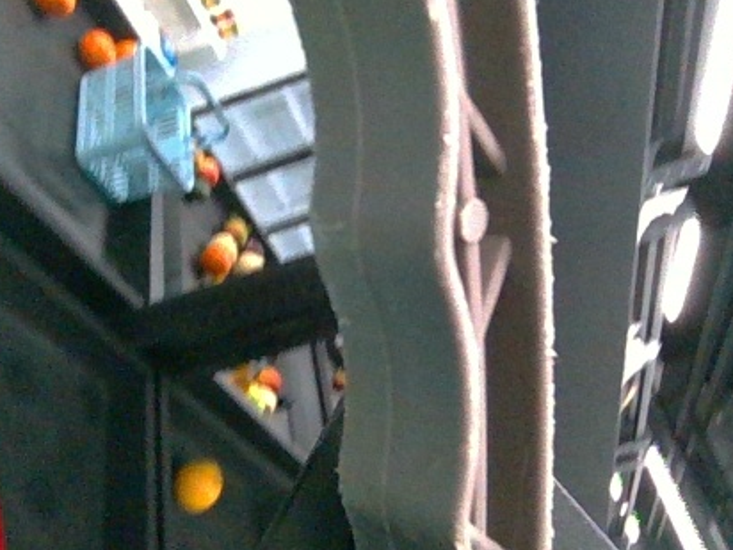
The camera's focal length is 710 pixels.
From where the picture was taken, pixel (408,349) is about 6.3 cm away.
The camera is separated from pixel (418,235) by 6.1 cm.
The actual distance between pixel (319,66) and pixel (376,326) is close to 2.4 cm.
Pixel (459,200) is at a depth of 6.4 cm.
A straight line from pixel (408,349) to pixel (465,193) would be 1.5 cm long.
The range from the camera to pixel (319,66) is 6.4 cm.
Pixel (418,235) and pixel (459,200) sit about 0.6 cm from each other.
